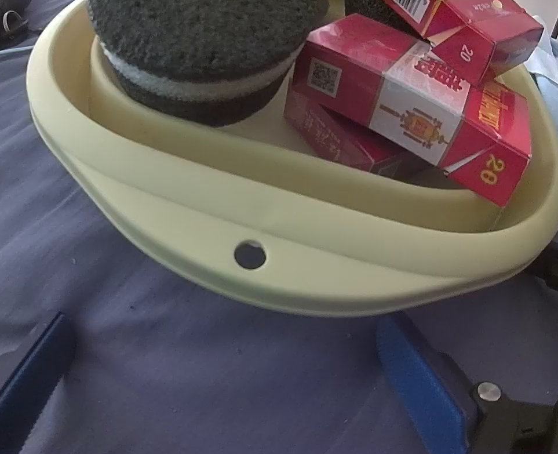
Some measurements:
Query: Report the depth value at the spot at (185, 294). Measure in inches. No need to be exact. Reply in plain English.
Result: About 5 inches.
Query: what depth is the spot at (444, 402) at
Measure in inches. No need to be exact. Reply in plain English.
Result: Maybe 3 inches.
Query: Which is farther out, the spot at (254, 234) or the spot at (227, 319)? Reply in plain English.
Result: The spot at (227, 319).
